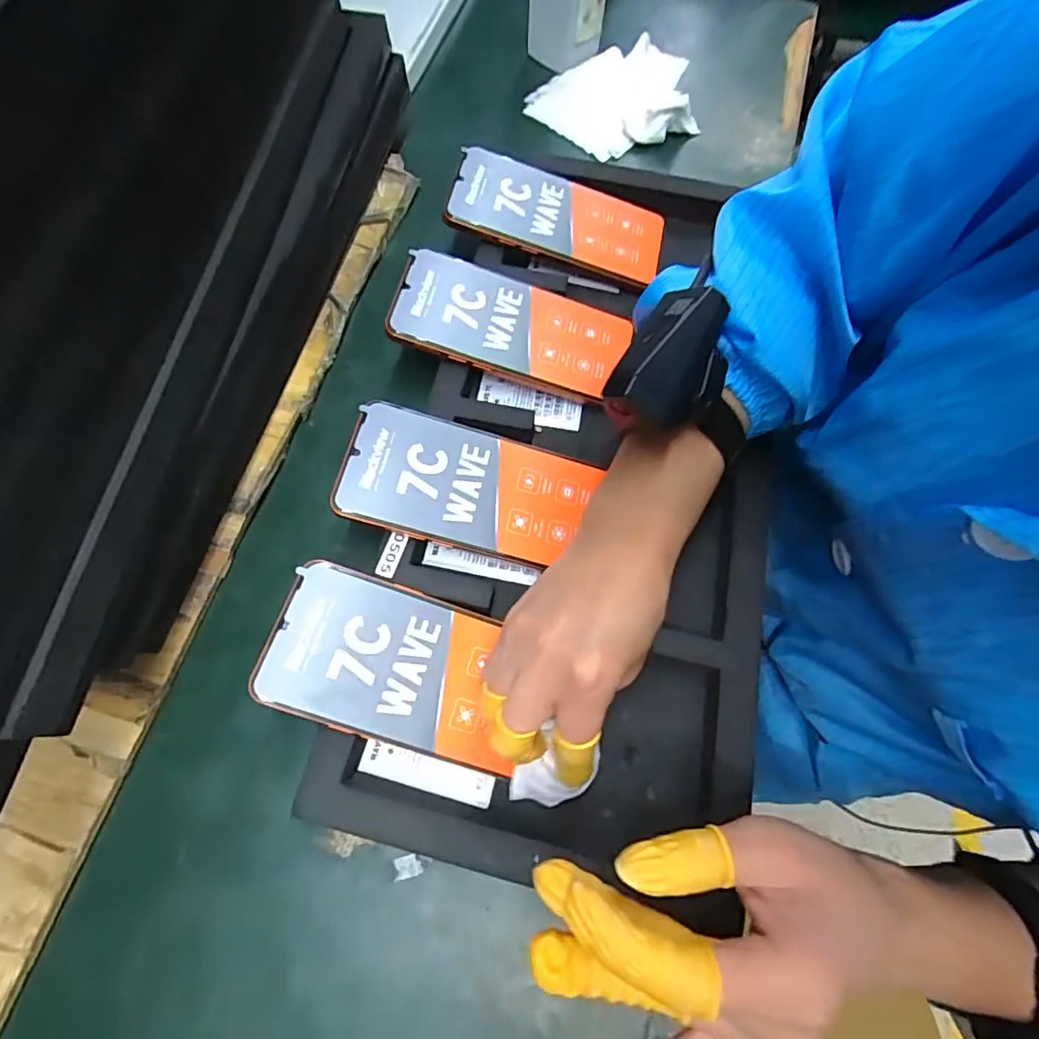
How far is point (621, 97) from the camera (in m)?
0.434
